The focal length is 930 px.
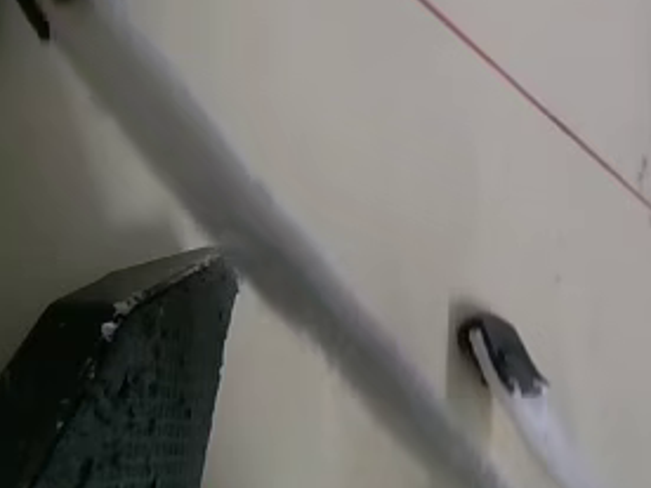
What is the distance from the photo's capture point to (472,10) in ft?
0.633

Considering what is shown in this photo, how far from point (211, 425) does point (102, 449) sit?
3.0 centimetres

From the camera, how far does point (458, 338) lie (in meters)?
0.168

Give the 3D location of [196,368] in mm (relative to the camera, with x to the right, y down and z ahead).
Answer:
(-12, 12, 89)

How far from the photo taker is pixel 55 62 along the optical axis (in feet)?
0.296

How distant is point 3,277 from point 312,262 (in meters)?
0.031

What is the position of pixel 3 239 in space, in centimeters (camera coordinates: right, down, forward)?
(-2.7, 0.0, 8.4)

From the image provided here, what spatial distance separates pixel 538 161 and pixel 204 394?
15.3 cm

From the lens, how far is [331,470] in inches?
4.73

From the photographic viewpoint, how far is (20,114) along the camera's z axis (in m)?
0.087

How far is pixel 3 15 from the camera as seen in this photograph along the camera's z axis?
86mm

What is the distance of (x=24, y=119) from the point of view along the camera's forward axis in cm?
8.7

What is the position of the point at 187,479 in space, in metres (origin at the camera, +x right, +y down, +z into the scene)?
(-0.012, 0.021, 0.087)

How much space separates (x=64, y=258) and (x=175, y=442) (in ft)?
0.065

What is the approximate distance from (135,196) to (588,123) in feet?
0.681

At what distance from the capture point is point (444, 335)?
0.535 ft

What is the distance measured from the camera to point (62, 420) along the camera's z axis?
0.067 meters
